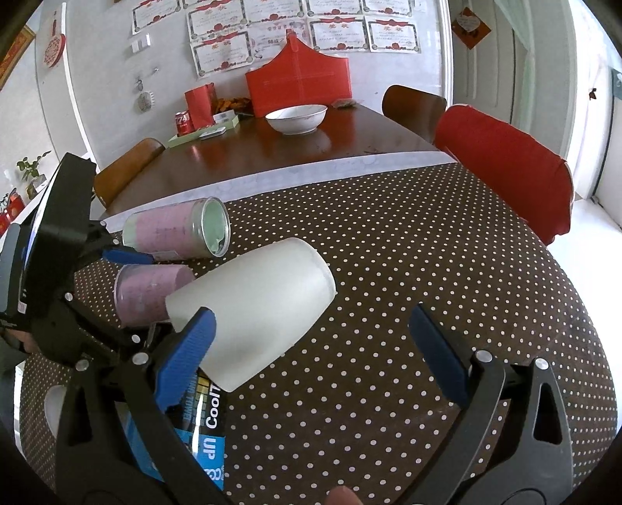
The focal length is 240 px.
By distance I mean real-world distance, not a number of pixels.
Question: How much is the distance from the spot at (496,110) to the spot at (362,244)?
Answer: 84.8 inches

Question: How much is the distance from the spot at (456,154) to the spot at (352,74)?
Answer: 29.8 inches

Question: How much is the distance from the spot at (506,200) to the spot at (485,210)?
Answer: 7.4 inches

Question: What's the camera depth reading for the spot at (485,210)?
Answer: 10.4 inches

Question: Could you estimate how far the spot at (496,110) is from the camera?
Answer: 53.0 inches

